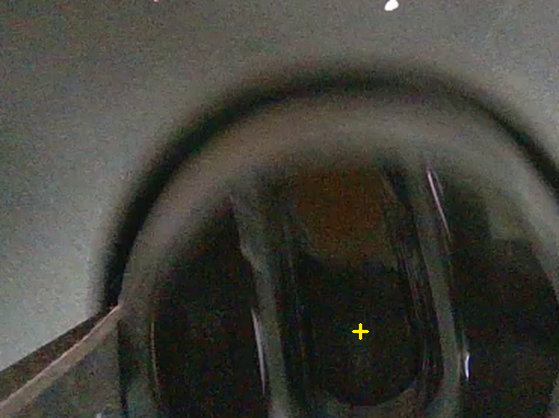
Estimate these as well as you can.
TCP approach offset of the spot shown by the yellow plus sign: 76 millimetres.
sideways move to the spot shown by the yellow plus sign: Left: 2 millimetres.
